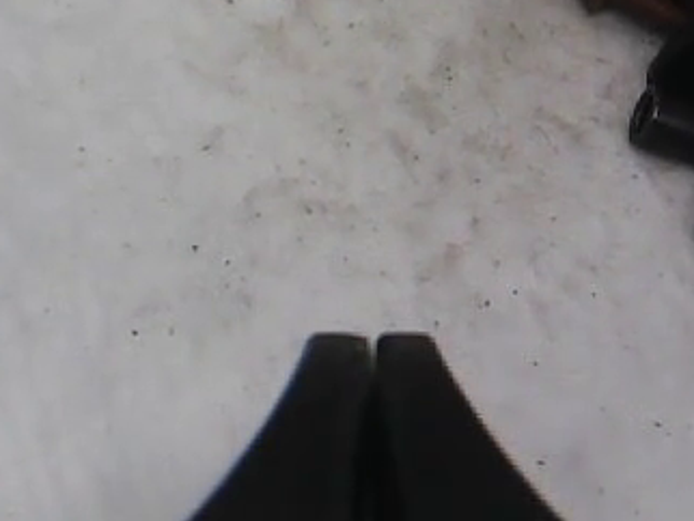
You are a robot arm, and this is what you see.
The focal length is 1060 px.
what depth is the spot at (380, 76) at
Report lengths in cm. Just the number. 28.3
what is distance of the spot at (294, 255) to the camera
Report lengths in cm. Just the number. 25.6
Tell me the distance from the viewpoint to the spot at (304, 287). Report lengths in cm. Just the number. 25.3
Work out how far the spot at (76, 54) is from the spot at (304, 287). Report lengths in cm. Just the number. 8.3
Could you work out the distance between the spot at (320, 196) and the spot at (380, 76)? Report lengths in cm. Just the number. 4.2
